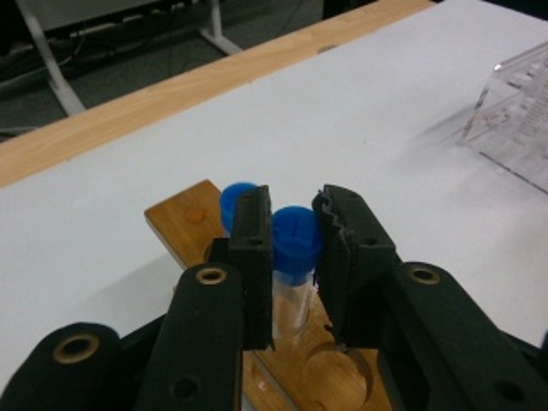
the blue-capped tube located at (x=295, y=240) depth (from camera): 90 mm.
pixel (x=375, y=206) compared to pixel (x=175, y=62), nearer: Pixel (x=375, y=206).
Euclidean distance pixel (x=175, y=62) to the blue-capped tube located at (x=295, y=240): 1763 mm.
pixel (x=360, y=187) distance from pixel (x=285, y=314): 210 mm.
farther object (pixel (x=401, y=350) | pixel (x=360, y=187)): Pixel (x=360, y=187).
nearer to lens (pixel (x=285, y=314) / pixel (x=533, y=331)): Pixel (x=285, y=314).
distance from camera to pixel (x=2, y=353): 206 mm.
